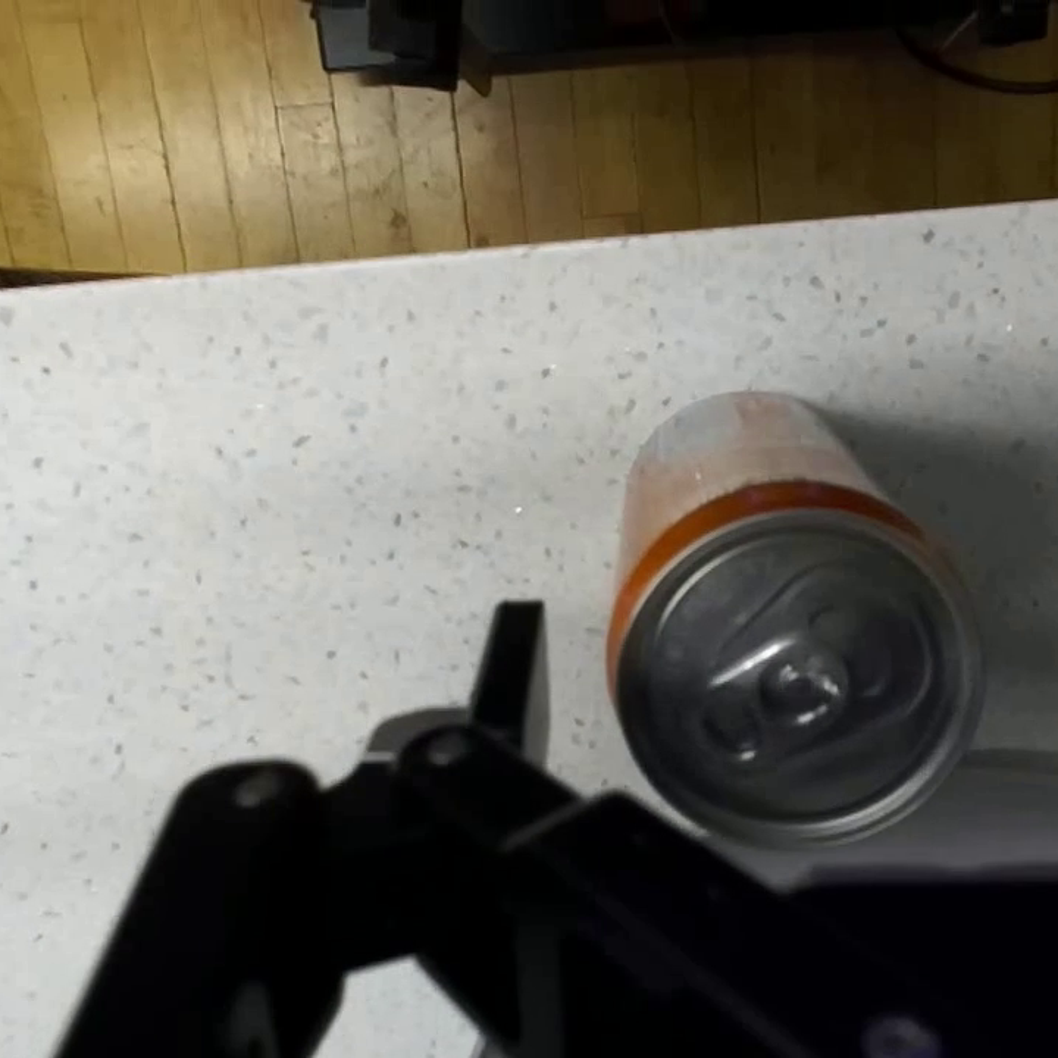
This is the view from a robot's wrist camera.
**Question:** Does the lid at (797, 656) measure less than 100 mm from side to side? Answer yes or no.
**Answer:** Yes.

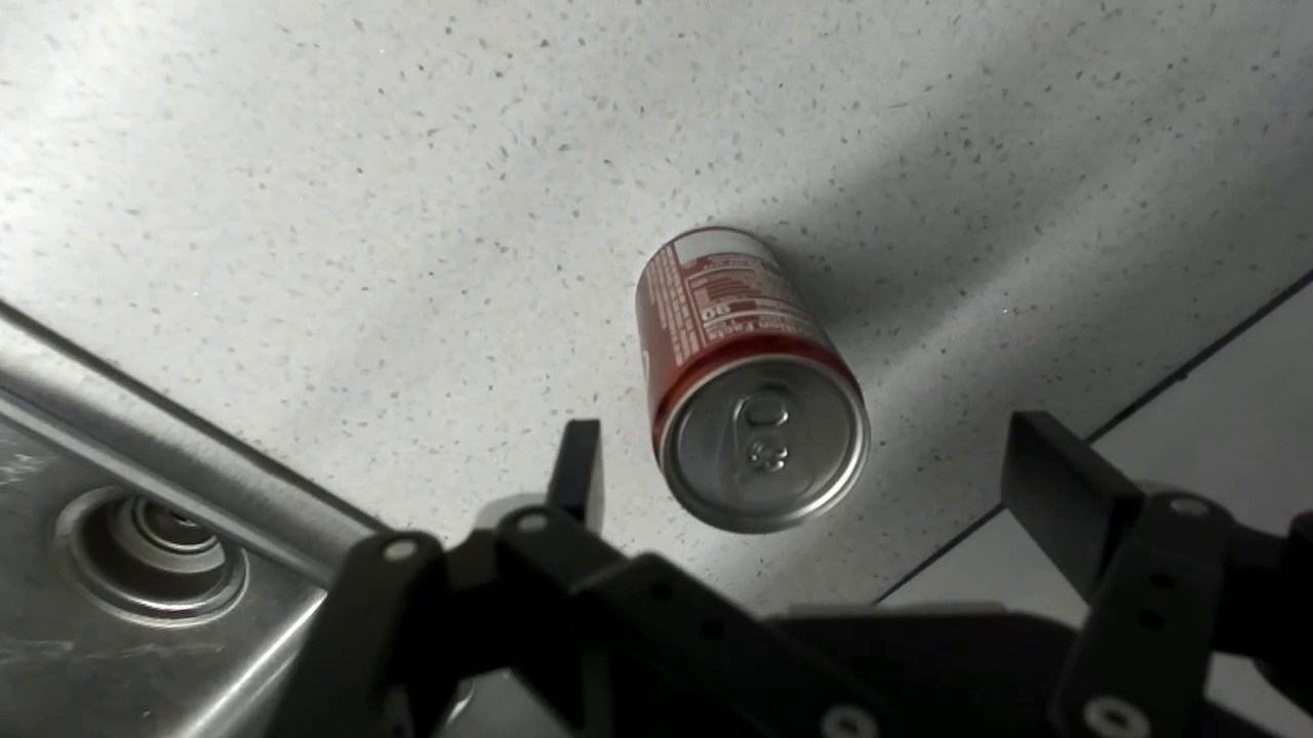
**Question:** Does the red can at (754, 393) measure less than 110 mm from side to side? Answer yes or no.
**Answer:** Yes.

